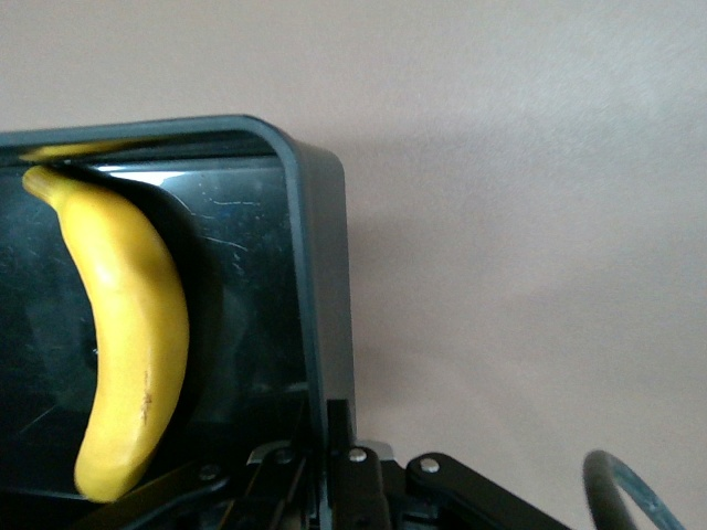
**Question:** How far into the scene is the banana at [127, 331], counting from the camera? No need to be exact.
**Answer:** 18 cm

**Question:** How far into the scene is the spot at pixel [286, 284], counting from the camera? No need to be exact.
**Answer:** 20 cm

**Question:** How far into the scene is the spot at pixel [562, 412], counting from the camera? No need to be exact.
**Answer:** 24 cm

**Question:** How far into the scene is the spot at pixel [447, 67], counting from the camera? No need to be exact.
**Answer:** 21 cm

**Question:** How far into the scene is the spot at pixel [233, 364], counting from the camera? No need to be exact.
**Answer:** 22 cm

**Question:** How far into the scene is the spot at pixel [150, 261], counting from the camera? No need to be exact.
**Answer:** 18 cm

